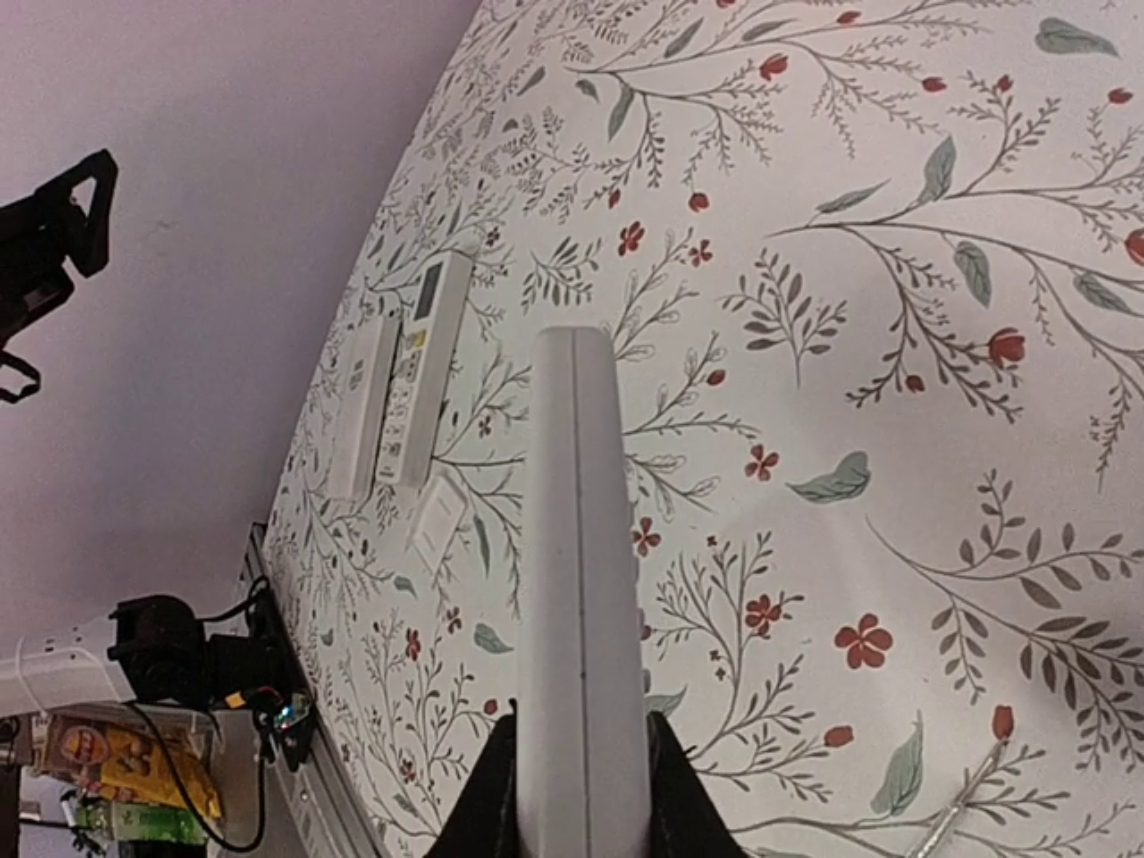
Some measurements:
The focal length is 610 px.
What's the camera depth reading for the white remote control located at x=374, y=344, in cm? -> 43.1 cm
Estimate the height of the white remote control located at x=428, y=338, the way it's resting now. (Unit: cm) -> 2.1 cm
